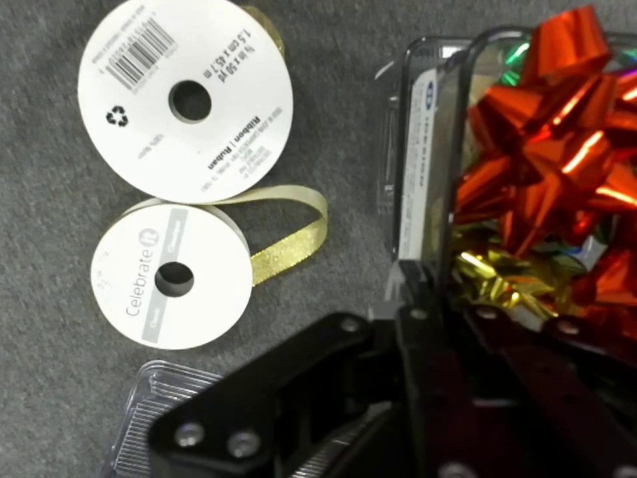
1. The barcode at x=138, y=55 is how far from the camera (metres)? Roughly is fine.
0.22 metres
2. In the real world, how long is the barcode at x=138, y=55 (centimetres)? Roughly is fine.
3 centimetres
